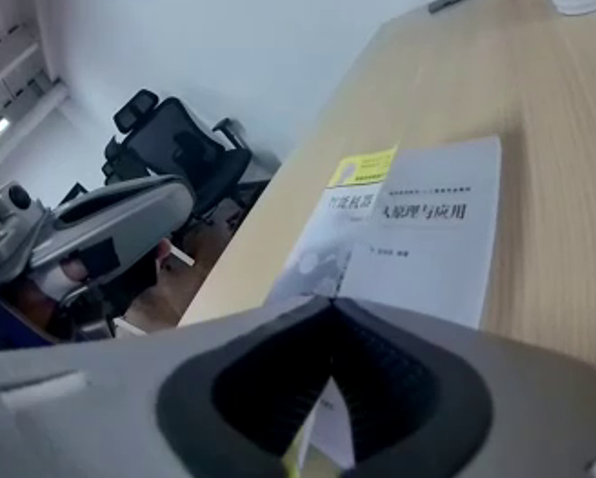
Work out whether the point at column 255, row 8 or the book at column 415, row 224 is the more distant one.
point at column 255, row 8
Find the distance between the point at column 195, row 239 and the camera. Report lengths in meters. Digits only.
2.608
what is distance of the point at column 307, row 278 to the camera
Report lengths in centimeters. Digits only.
25.9
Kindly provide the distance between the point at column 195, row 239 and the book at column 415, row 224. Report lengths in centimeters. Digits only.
262.3
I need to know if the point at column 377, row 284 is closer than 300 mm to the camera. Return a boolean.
true
